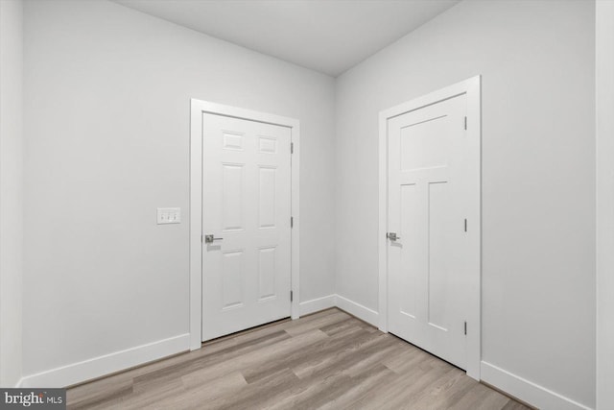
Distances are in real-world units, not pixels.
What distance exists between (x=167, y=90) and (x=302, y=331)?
2531mm

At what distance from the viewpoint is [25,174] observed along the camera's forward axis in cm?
172

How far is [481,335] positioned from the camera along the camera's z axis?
186cm

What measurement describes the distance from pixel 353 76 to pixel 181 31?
1786mm

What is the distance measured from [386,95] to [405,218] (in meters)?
1.24

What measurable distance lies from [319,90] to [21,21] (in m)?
2.48

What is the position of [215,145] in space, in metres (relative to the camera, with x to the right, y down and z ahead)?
(-0.85, -0.55, 2.42)

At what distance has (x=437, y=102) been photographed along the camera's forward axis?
7.03 feet

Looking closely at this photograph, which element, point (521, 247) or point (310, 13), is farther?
point (310, 13)

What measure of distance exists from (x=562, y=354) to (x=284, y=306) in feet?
7.19

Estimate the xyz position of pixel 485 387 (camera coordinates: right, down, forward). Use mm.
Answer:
(1225, 1248, 1784)

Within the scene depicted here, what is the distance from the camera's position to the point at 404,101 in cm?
243

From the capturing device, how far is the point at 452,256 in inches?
80.6

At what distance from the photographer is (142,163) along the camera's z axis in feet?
6.89

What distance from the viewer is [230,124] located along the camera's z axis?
8.25 ft

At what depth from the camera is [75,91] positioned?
187cm

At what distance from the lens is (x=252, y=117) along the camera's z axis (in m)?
2.62

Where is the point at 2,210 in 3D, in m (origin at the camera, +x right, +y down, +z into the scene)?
(-1.72, 0.03, 1.47)

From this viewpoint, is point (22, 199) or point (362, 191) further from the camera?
point (362, 191)

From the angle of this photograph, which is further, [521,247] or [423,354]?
[423,354]

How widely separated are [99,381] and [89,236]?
1039 millimetres

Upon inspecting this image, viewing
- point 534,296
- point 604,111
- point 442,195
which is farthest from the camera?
point 442,195

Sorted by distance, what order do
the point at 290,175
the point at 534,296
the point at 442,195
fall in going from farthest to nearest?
the point at 290,175, the point at 442,195, the point at 534,296
